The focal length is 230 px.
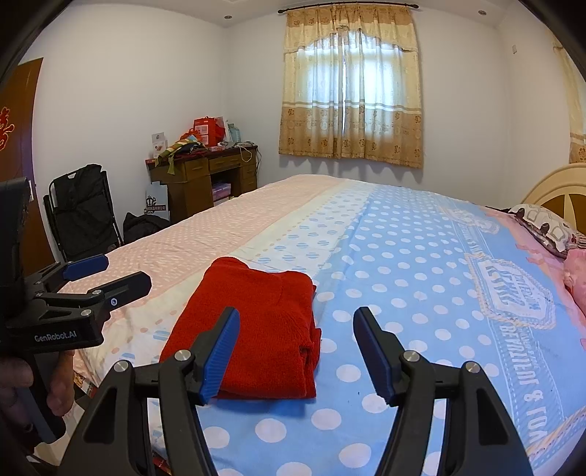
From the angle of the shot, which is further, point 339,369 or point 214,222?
point 214,222

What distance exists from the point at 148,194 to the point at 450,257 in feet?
7.596

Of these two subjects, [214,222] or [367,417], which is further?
[214,222]

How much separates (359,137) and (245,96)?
148.2 centimetres

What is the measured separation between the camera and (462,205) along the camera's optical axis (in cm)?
102.7

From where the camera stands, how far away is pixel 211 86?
202.0 centimetres

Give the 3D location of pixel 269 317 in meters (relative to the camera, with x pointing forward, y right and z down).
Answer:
(0.258, -0.030, 0.076)

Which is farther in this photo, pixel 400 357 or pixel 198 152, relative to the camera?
pixel 198 152

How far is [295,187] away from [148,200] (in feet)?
5.175

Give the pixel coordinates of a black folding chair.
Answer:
[80,219]

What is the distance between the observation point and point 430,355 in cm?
25.5

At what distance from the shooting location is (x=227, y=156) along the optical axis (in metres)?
2.019

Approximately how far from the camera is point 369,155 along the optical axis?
1.966m

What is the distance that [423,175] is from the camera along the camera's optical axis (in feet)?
6.126

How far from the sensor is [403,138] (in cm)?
175.6

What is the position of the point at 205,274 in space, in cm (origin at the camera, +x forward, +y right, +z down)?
(36.1, -15.3, 3.7)

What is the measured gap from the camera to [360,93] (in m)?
1.705

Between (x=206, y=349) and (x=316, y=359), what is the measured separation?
8.09 inches
